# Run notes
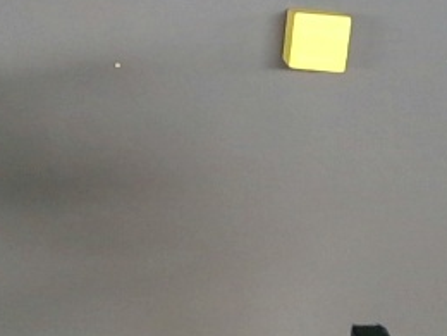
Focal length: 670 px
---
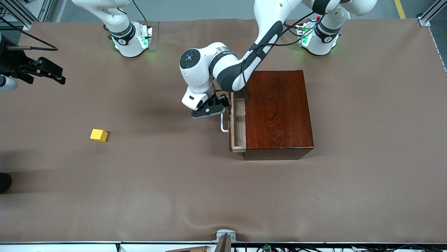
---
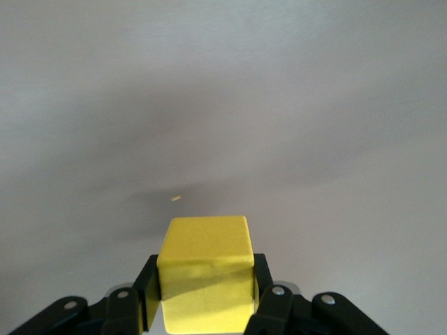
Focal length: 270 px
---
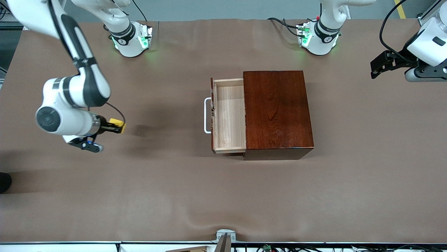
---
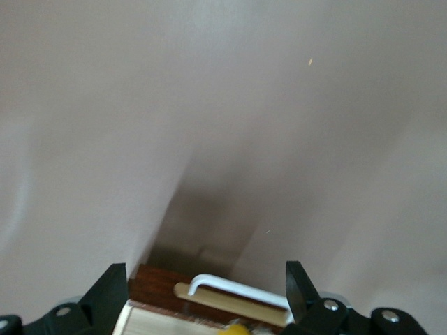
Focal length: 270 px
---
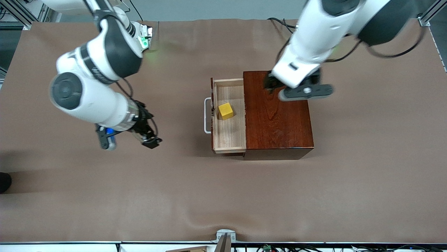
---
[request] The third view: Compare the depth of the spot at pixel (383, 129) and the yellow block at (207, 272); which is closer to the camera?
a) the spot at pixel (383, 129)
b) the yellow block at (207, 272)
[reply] b
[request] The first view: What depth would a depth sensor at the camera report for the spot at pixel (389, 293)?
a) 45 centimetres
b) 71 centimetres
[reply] b
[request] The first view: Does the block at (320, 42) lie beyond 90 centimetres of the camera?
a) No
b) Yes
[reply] a
